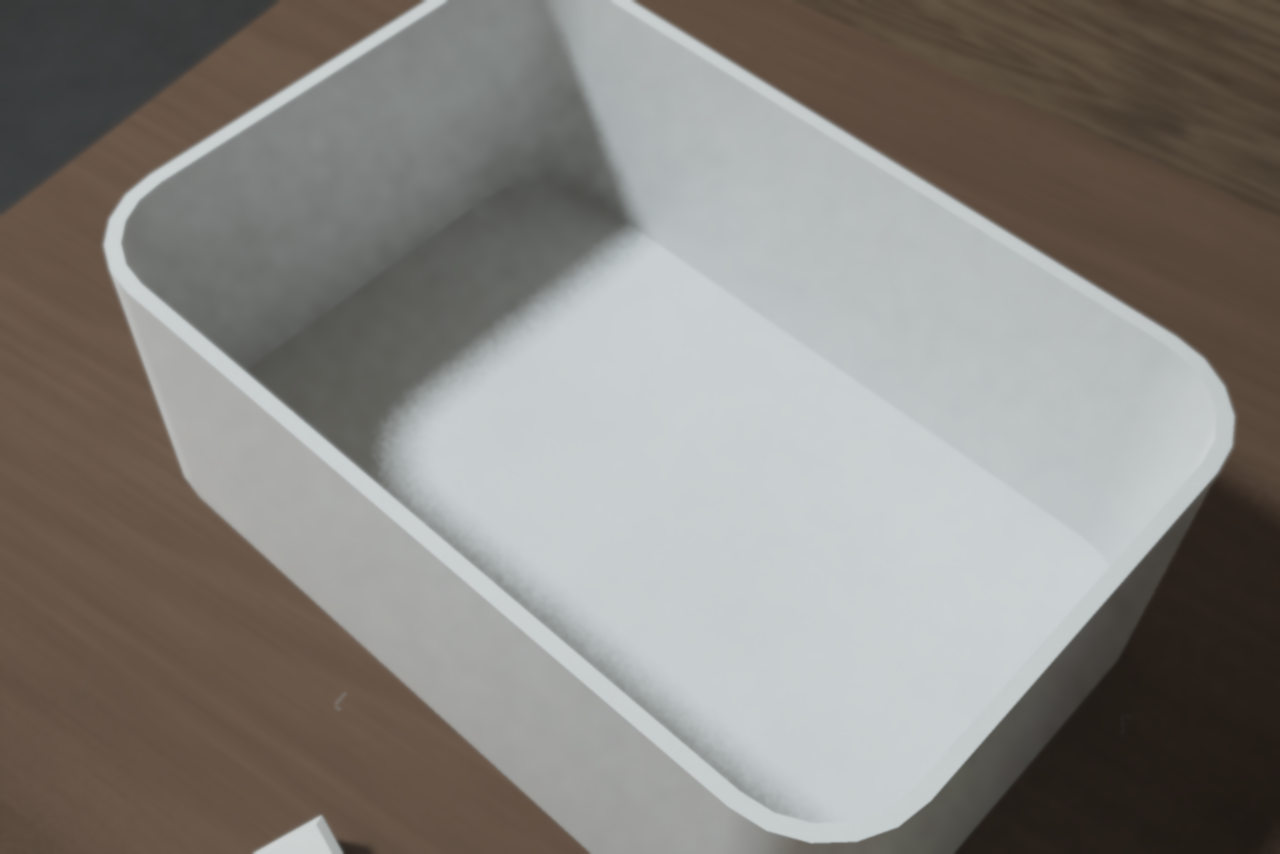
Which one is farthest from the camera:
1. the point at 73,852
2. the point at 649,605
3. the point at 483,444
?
the point at 483,444

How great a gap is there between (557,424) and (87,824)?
0.140 meters

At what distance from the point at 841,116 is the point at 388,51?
0.149 meters

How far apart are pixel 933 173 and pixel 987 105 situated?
0.112 ft

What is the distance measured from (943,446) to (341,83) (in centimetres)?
16.7

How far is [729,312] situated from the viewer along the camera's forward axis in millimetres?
419

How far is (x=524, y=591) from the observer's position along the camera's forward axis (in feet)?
1.209

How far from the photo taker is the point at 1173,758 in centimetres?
35.0

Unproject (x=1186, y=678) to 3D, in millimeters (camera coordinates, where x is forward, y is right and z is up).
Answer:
(362, 122, -56)

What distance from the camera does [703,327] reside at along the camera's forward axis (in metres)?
0.416

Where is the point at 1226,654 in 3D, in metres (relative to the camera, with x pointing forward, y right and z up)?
(0.366, 0.133, -0.051)

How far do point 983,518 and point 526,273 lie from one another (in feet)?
0.442

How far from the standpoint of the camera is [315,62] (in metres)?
0.478

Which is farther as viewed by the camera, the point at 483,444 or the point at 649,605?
the point at 483,444

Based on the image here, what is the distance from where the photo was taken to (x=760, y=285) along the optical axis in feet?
1.348

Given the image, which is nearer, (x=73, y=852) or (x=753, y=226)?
(x=73, y=852)

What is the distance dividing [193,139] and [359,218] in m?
0.083

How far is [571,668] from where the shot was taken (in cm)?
27.8

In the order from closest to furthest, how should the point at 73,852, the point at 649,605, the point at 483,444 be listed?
the point at 73,852 → the point at 649,605 → the point at 483,444

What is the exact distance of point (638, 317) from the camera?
41.8 centimetres

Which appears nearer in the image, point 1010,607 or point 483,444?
point 1010,607

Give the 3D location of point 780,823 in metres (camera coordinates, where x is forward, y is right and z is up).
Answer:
(0.262, 0.023, -0.064)

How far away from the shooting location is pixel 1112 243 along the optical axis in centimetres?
44.1
